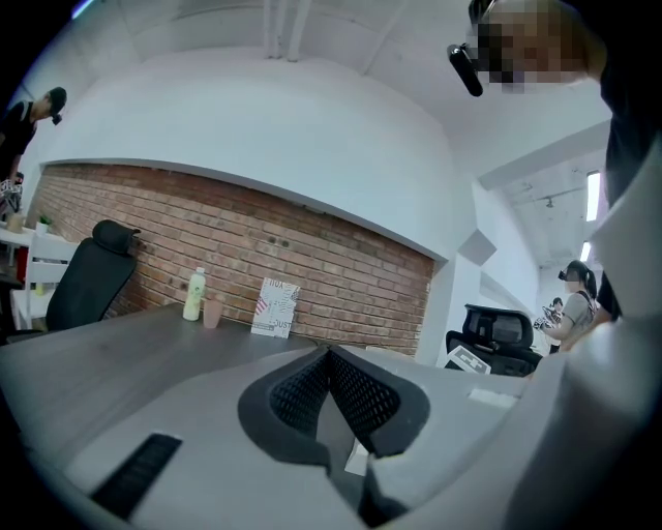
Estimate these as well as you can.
Q: Find the distance between the point at 449,213 and the camera. (Unit: centimeters)
A: 102.1 centimeters
Q: What is the direct line distance between the point at 442,141 and the point at 449,213 (centimeters)?
A: 90.6 centimeters
Q: Order the point at 339,232 and the point at 210,362 by distance to the camera: which is closest?
A: the point at 210,362
Q: Estimate the distance between the camera and the point at 442,141. (Unit: centimeters)
A: 114.9 centimeters
Q: Please determine whether the point at 409,332 is closer to the camera than the point at 325,241. True or false?
A: false
